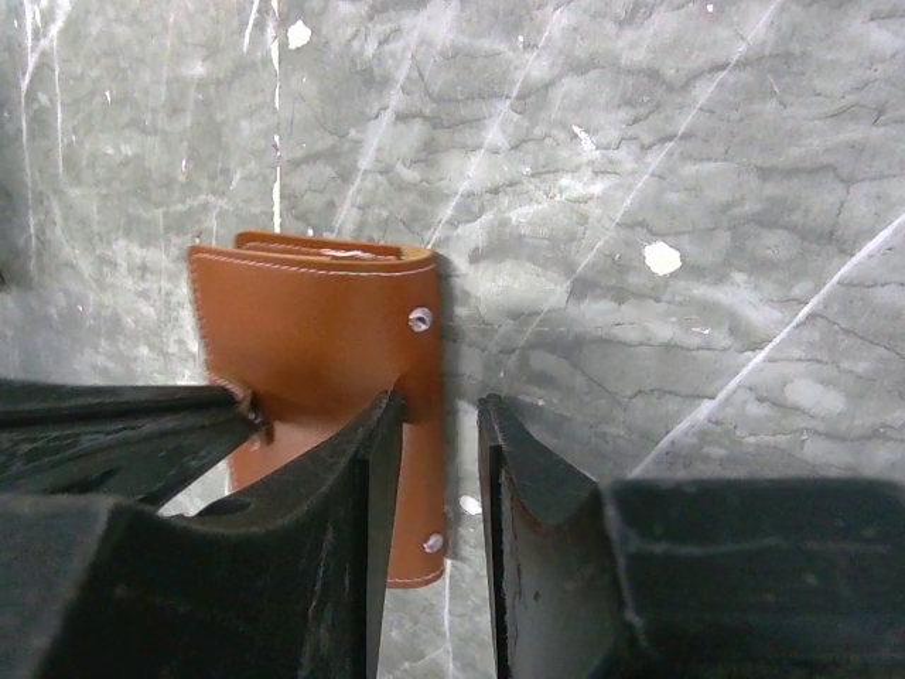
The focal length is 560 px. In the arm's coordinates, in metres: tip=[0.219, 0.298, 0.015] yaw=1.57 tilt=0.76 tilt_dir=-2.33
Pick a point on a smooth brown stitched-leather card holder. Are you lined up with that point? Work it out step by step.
Smooth brown stitched-leather card holder: at (316, 324)
Spot straight below the gripper: (466, 388)
Gap right in the image ≈ -0.036 m
Gap up in the image ≈ 0.018 m
Image right, in the arm's axes = (cos(yaw), sin(yaw)) = (cos(1.57), sin(1.57)) = (0.001, 1.000)
Image up, in the arm's axes = (-sin(yaw), cos(yaw)) = (-1.000, 0.001)
Move = gap right × image right + gap up × image up = -0.036 × (0.001, 1.000) + 0.018 × (-1.000, 0.001) = (-0.018, -0.036) m
Target = tip + move = (0.219, 0.298) + (-0.018, -0.036) = (0.201, 0.262) m
Length of the move = √((-0.018)² + (-0.036)²) = 0.040 m
Lined up (within 0.02 m)? 0.040 ≥ 0.02, so no
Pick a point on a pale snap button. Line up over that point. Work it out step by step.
Pale snap button: at (434, 543)
Spot straight below the gripper: (466, 388)
Gap right in the image ≈ -0.005 m
Gap up in the image ≈ -0.050 m
Image right, in the arm's axes = (cos(yaw), sin(yaw)) = (cos(1.57), sin(1.57)) = (0.001, 1.000)
Image up, in the arm's axes = (-sin(yaw), cos(yaw)) = (-1.000, 0.001)
Move = gap right × image right + gap up × image up = -0.005 × (0.001, 1.000) + (-0.050) × (-1.000, 0.001) = (0.050, -0.005) m
Target = tip + move = (0.219, 0.298) + (0.050, -0.005) = (0.269, 0.293) m
Length of the move = √(0.050² + (-0.005)²) = 0.050 m
Already lined up (within 0.02 m)? 0.050 ≥ 0.02, so no
